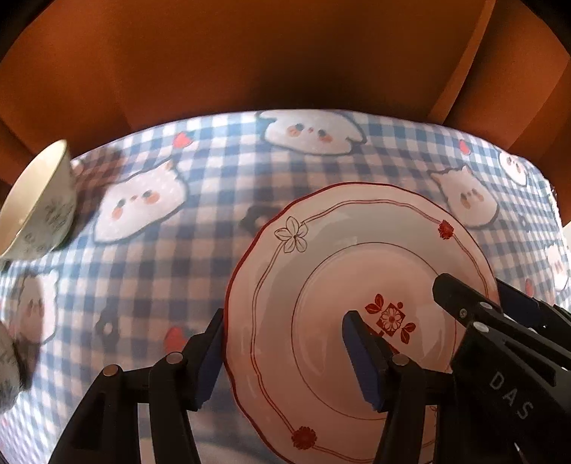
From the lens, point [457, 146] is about 22.2 cm away.
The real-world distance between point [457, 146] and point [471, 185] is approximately 5.7 cm.
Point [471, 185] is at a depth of 20.5 cm.
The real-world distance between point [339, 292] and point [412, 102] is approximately 24.3 cm.
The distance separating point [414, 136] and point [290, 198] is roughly 17.4 cm.
